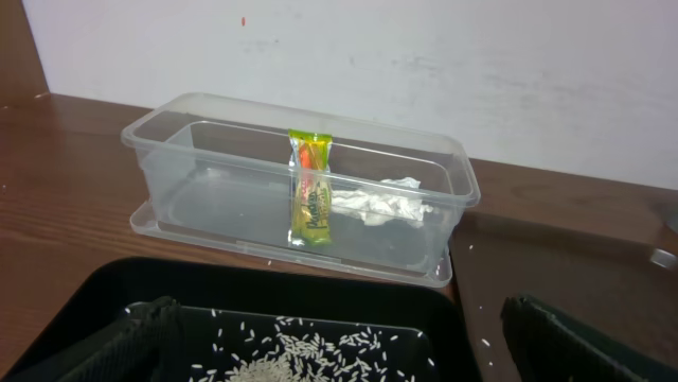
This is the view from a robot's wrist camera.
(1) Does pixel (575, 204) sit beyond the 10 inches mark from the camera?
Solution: yes
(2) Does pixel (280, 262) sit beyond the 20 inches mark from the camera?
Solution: no
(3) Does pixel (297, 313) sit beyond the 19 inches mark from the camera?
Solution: no
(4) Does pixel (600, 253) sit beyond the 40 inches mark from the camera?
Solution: no
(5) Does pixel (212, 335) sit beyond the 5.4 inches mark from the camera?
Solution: yes
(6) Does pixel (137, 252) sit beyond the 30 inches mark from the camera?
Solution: no
